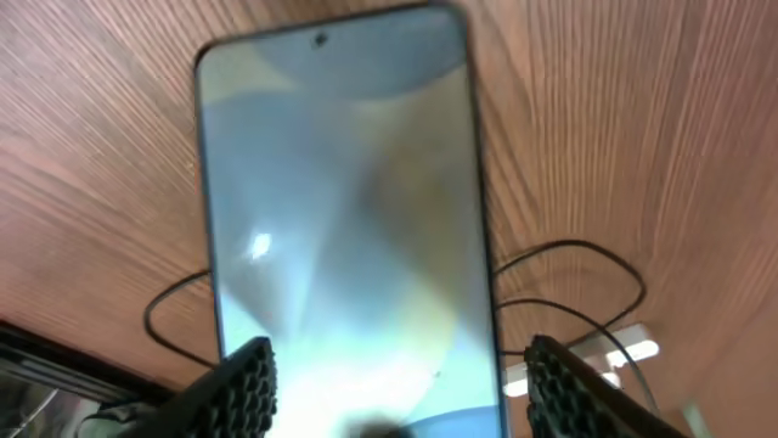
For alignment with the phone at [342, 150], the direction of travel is left.
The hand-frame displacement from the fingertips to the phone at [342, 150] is 12 mm to the left, 43 mm up and 32 mm forward.
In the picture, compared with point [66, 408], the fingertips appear higher.
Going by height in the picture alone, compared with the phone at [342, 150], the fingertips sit lower.
